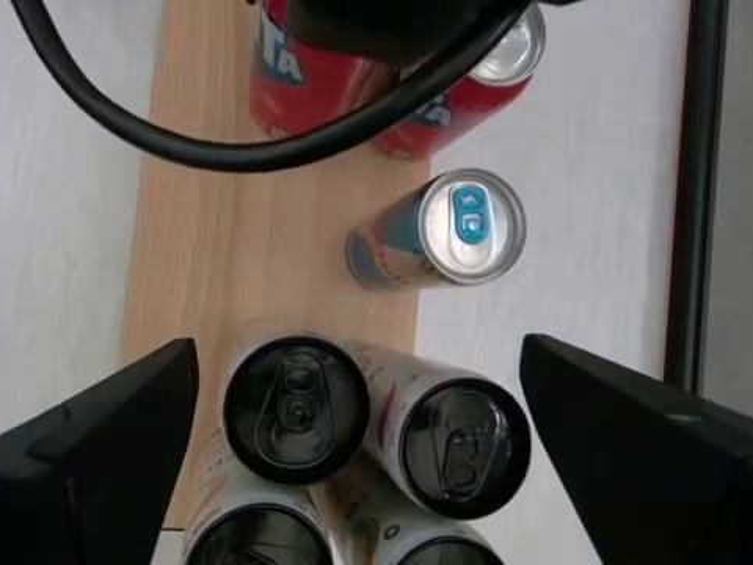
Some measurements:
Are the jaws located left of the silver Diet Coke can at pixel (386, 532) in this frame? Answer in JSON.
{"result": true}
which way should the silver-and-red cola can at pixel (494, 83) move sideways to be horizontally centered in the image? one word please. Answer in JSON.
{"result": "left"}
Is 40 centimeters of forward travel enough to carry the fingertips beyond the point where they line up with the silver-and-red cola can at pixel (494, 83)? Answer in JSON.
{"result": true}
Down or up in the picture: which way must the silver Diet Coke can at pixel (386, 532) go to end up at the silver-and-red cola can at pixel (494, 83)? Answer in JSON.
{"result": "up"}
